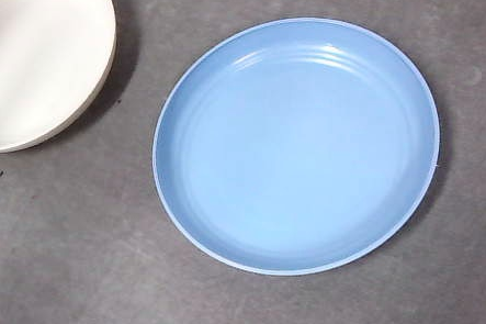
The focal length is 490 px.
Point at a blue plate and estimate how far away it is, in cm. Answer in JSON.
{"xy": [298, 144], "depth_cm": 37.0}
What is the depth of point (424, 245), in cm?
33.0
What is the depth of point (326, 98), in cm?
37.4
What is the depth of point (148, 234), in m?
0.383
